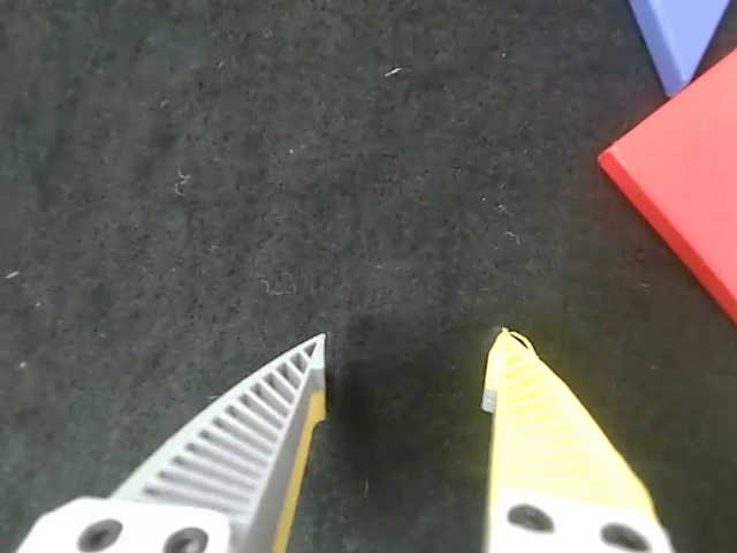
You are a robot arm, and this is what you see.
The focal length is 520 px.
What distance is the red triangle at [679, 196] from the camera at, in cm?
About 12.6 cm from the camera.

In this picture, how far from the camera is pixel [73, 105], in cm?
It's 14.2 cm away.

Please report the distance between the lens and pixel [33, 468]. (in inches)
The camera is 5.3 in from pixel [33, 468].

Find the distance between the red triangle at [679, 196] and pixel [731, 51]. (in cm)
4.6 cm or so.

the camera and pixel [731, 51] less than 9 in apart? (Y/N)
Y

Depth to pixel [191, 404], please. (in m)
That's 0.135 m.

